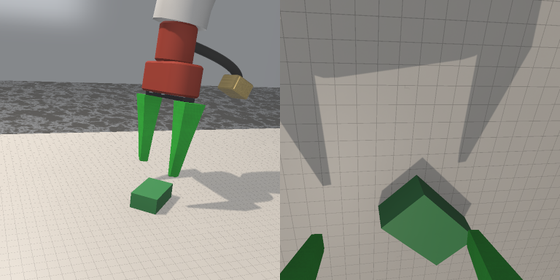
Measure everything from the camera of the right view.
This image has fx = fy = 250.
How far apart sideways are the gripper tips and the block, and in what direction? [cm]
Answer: right by 1.9 cm
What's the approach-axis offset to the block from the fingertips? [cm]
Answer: ~1.9 cm
